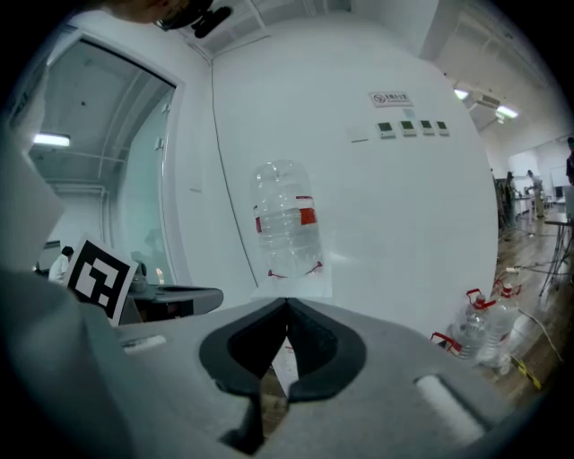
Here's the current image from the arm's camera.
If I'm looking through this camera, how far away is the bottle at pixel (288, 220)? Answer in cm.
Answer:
45.9 centimeters.
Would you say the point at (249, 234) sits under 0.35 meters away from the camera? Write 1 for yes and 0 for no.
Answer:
0
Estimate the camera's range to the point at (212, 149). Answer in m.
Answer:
0.797 meters.
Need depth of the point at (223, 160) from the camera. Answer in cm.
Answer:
77.1 centimeters.
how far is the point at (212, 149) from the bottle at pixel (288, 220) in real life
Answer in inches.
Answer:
32.5 inches.
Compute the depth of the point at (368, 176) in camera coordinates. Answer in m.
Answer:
0.575 meters.
